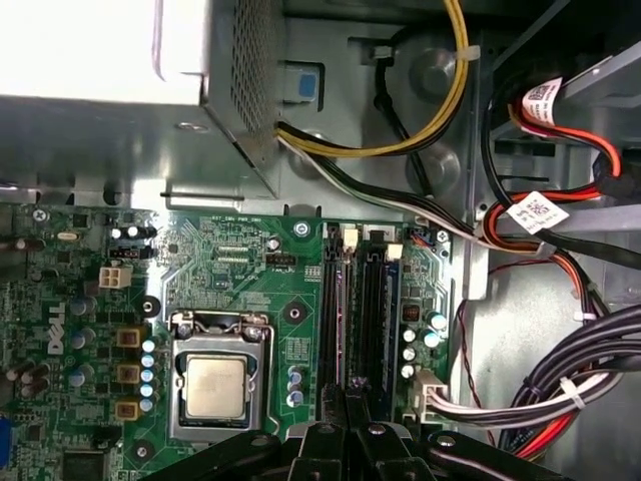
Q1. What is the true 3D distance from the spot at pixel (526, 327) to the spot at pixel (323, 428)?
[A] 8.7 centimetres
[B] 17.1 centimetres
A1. [B] 17.1 centimetres

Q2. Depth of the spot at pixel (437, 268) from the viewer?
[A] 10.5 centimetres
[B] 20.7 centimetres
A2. [B] 20.7 centimetres

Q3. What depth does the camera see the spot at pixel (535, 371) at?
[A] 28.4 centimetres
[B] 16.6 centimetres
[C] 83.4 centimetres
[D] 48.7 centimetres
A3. [B] 16.6 centimetres

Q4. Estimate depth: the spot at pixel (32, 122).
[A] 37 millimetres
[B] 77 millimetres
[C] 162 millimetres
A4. [B] 77 millimetres

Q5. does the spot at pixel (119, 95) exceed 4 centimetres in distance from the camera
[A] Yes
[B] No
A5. [A] Yes

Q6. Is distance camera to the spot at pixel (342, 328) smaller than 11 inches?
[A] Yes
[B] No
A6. [A] Yes

